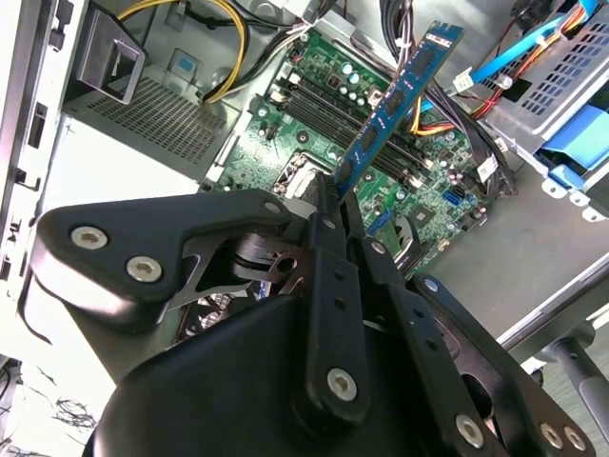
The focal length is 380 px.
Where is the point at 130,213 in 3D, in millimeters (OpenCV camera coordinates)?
(-38, -3, 83)

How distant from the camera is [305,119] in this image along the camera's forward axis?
0.34m

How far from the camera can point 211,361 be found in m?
0.06

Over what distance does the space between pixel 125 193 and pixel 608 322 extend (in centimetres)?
58.4

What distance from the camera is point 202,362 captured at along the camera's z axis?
6.4cm

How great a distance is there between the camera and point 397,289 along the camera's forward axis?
10.1cm

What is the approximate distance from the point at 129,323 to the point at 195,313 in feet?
0.82

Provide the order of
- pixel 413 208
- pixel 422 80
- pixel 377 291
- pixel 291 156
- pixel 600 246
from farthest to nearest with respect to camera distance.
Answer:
pixel 413 208 → pixel 291 156 → pixel 600 246 → pixel 422 80 → pixel 377 291

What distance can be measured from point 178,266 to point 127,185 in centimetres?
16.9

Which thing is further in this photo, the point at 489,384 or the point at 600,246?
the point at 600,246

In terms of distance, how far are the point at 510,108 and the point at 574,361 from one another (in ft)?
1.25

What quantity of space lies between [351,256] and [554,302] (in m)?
0.21

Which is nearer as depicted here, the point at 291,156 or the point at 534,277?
the point at 534,277

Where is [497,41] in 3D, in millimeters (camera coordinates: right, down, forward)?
(162, -154, 312)

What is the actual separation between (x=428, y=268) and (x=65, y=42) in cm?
37.5

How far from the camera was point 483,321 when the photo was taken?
0.32m

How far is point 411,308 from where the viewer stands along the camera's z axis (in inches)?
3.74

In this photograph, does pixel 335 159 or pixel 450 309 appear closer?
pixel 450 309

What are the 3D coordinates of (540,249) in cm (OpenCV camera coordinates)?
(19.3, 2.0, 30.3)

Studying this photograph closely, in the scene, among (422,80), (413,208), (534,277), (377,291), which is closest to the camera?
(377,291)

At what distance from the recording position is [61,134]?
0.21 m

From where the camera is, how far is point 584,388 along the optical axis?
440mm

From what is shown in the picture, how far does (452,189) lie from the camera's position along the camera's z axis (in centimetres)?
36.4
